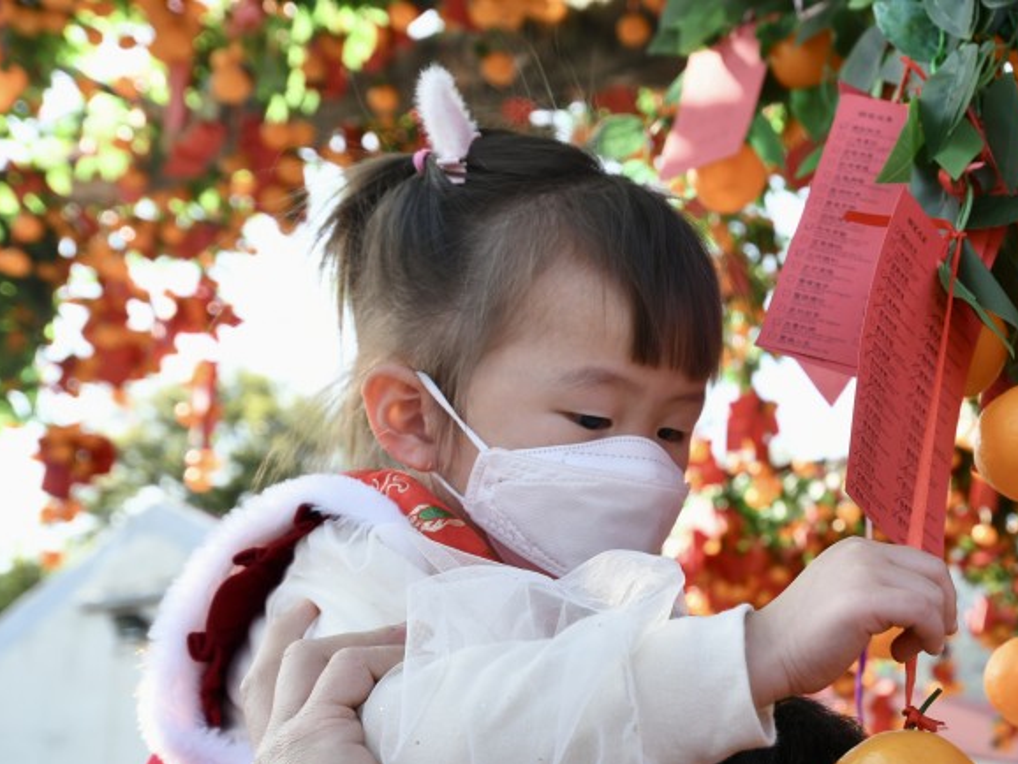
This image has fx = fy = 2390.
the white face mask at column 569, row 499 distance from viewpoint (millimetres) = 1112
